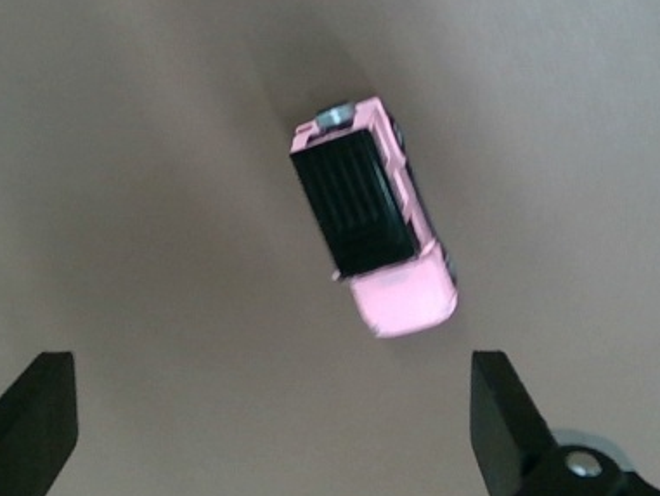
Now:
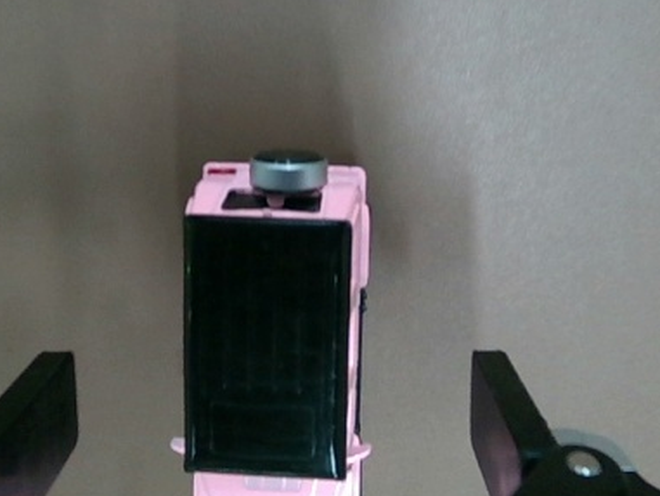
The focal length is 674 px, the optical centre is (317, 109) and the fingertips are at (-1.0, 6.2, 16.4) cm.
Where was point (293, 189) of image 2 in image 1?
[339, 122]
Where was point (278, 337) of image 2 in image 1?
[355, 195]
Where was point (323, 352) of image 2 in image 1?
[380, 193]
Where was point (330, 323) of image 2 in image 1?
[378, 177]
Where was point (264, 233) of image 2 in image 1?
[327, 147]
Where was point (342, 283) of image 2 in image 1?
[378, 157]
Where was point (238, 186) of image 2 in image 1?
[312, 132]
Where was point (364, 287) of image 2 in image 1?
[403, 157]
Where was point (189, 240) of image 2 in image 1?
[300, 161]
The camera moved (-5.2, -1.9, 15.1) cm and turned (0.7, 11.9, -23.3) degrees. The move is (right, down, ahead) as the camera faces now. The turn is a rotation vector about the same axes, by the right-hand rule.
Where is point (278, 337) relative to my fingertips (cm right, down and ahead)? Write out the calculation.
In image 1: (355, 195)
Lens distortion: small
Corrected for the turn = (355, 195) rotated by (-0.7, -11.9, 23.3) degrees = (178, 184)
Disparity in y = 184 - 337 = -153 px
Pixels from centre = 184 - 109 = 75 px
Depth = (focal length · move down - pixels from centre · move ahead) / disparity = (674 · (-1.9) - 75 · 15.1) / (-153) = (-1280.6 - 1132.5) / (-153) = -2413.1 / (-153) = 15.8 cm
Right of the camera = (x - centre x) · depth / focal length = (278 - 317) · 15.8 / 674 = -0.9 cm
Down from the camera = (y - centre y) · depth / focal length = (337 - 109) · 15.8 / 674 = 5.3 cm
Offset = (right, down, depth) - fingertips = (-0.9, 5.3, 15.8) - (-1.0, 6.2, 16.4) = (0.1, -0.9, -0.6) cm
Would the fingertips close on that exact spot? yes
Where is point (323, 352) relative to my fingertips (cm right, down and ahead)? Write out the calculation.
In image 1: (380, 193)
Lens distortion: small
Corrected for the turn = (380, 193) rotated by (-0.7, -11.9, 23.3) degrees = (203, 192)
Disparity in y = 192 - 352 = -160 px
Pixels from centre = 192 - 109 = 83 px
Depth = (focal length · move down - pixels from centre · move ahead) / disparity = (674 · (-1.9) - 83 · 15.1) / (-160) = (-1280.6 - 1253.3) / (-160) = -2533.9 / (-160) = 15.8 cm
Right of the camera = (x - centre x) · depth / focal length = (323 - 317) · 15.8 / 674 = 0.1 cm
Down from the camera = (y - centre y) · depth / focal length = (352 - 109) · 15.8 / 674 = 5.7 cm
Offset = (right, down, depth) - fingertips = (0.1, 5.7, 15.8) - (-1.0, 6.2, 16.4) = (1.1, -0.5, -0.6) cm
Would the fingertips close on that exact spot? yes
